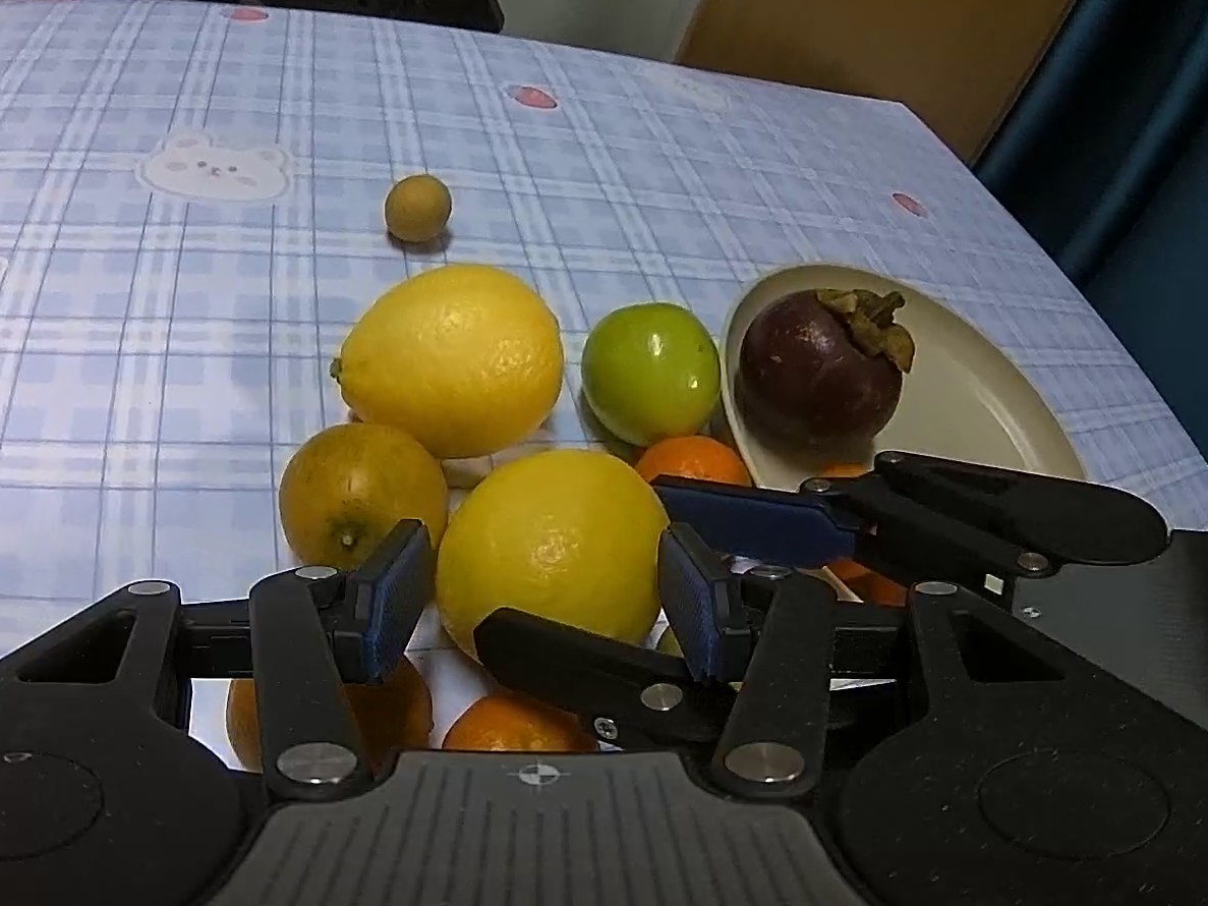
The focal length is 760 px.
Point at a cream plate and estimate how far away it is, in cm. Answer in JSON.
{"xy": [983, 394], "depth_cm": 31.1}
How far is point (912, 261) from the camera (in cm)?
40.8
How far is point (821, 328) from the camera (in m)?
0.235
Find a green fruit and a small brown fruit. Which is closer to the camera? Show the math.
Green fruit: pixel (652, 374), depth ≈ 22.6 cm
Small brown fruit: pixel (418, 208), depth ≈ 27.3 cm
Compare the depths: 22.6 < 27.3
Answer: green fruit
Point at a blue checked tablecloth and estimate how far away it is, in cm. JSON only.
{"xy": [47, 333], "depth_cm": 20.8}
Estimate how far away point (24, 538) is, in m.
0.164
